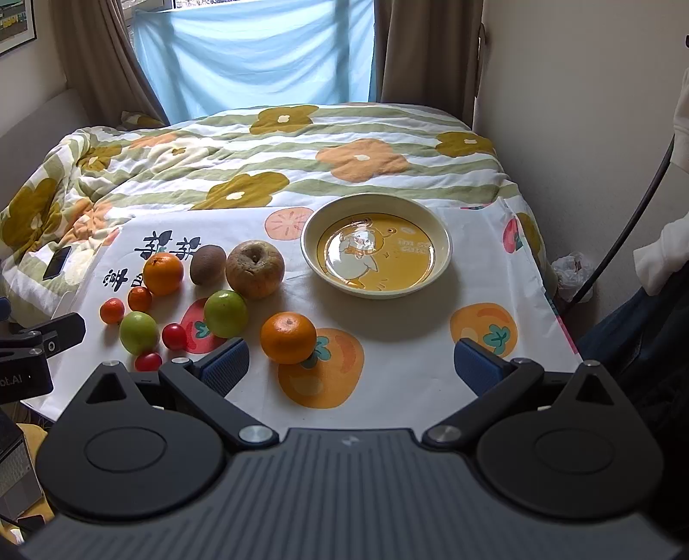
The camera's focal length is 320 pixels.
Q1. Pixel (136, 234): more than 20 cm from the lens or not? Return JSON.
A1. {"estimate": true}

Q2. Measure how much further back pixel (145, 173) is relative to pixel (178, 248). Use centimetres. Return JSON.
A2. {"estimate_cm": 53.0}

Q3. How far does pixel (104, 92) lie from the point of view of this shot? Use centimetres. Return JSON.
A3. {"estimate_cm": 120.4}

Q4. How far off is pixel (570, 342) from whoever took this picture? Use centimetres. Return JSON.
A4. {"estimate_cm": 26.9}

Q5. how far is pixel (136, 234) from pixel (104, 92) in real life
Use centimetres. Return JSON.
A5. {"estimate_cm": 152.6}

